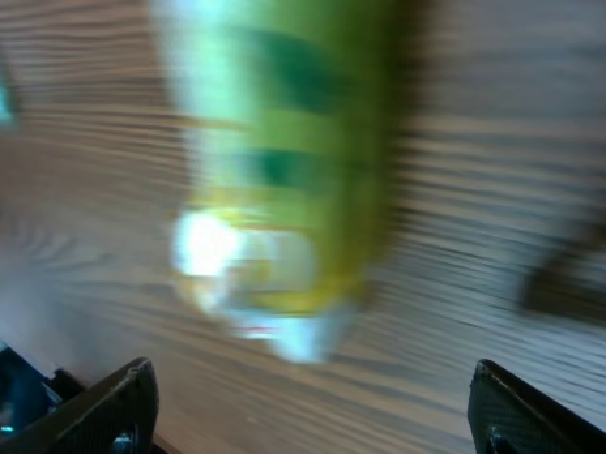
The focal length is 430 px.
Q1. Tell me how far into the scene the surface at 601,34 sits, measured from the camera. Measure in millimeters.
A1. From where the picture was taken, the surface at 601,34 is about 70 millimeters away.

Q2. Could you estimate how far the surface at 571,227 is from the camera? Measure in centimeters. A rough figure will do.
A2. The distance from the camera to the surface at 571,227 is 9 centimeters.

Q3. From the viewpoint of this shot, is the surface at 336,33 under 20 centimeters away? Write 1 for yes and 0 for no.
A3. 1

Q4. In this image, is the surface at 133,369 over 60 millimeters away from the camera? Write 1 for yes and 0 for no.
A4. 1

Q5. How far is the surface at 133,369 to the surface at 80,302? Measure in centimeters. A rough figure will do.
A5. The distance of the surface at 133,369 from the surface at 80,302 is about 25 centimeters.

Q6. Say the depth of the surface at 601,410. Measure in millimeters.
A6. The z-distance from the camera to the surface at 601,410 is 99 millimeters.

